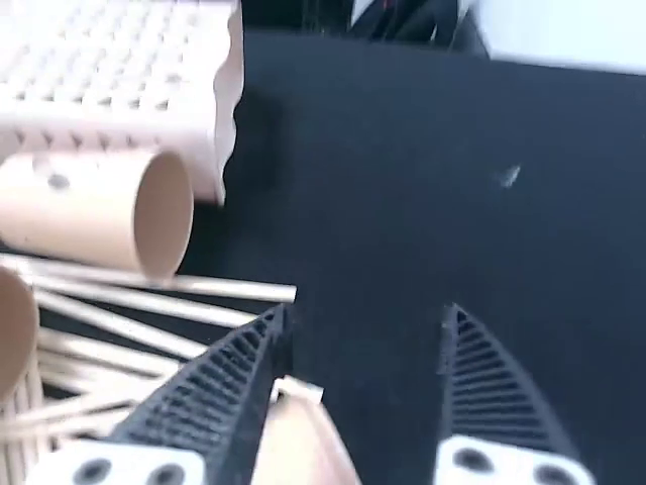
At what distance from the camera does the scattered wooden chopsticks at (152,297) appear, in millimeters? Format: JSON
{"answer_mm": 257}

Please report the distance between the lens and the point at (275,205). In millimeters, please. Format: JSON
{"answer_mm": 300}

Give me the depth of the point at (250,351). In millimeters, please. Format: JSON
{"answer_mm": 109}

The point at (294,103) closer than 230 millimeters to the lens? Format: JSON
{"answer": false}

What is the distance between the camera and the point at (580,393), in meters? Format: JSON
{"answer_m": 0.246}

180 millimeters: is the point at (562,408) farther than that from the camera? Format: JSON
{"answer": true}

